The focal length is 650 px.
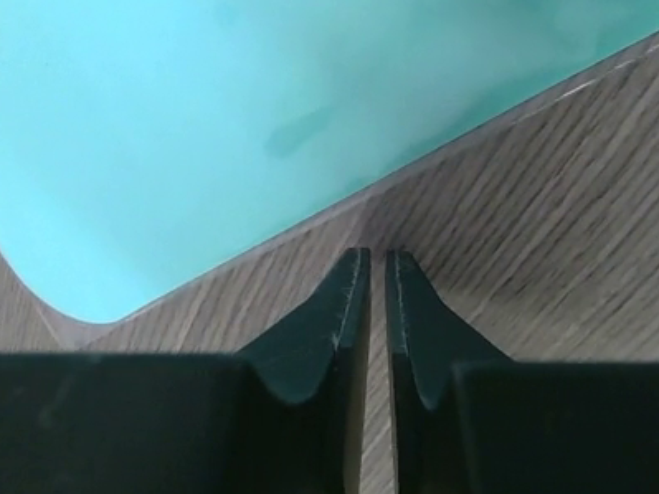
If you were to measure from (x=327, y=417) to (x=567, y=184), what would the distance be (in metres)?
0.072

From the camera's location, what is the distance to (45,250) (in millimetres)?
222

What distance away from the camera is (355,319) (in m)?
0.113

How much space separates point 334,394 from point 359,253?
5.9 cm

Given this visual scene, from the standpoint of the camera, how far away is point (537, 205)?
0.129 metres

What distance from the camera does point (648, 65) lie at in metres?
0.107

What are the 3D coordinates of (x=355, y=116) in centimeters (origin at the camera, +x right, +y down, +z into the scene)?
(0.6, -2.9, 14.1)

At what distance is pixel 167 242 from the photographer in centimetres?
19.0

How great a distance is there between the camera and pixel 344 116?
0.143 m

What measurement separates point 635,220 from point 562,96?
0.092ft

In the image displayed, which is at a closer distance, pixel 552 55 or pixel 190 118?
pixel 552 55

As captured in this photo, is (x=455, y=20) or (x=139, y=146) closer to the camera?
(x=455, y=20)

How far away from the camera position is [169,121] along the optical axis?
17.0 centimetres

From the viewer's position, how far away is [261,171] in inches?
6.36

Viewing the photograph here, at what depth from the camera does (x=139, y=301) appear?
0.208 meters

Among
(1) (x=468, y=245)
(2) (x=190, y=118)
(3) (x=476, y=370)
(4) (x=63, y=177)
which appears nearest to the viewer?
(3) (x=476, y=370)

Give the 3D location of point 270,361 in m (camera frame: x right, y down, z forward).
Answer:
(-0.007, 0.015, 0.086)

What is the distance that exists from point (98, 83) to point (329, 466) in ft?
0.439

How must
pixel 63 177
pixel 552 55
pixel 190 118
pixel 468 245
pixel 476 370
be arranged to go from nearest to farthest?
pixel 476 370 → pixel 552 55 → pixel 468 245 → pixel 190 118 → pixel 63 177

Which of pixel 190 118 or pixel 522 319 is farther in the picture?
pixel 190 118

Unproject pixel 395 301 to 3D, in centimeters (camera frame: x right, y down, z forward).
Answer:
(1.3, 1.0, 12.2)

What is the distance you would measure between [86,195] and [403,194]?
10.5 cm

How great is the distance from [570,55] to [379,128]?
0.044 metres
